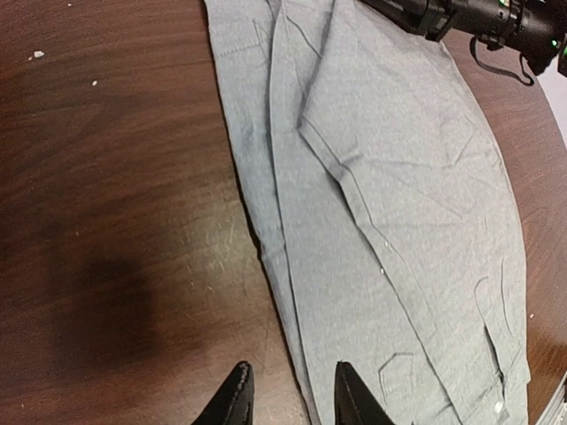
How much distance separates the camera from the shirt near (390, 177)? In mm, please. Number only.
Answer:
180
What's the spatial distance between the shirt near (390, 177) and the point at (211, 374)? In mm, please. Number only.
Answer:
155
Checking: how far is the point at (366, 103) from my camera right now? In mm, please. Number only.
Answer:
186
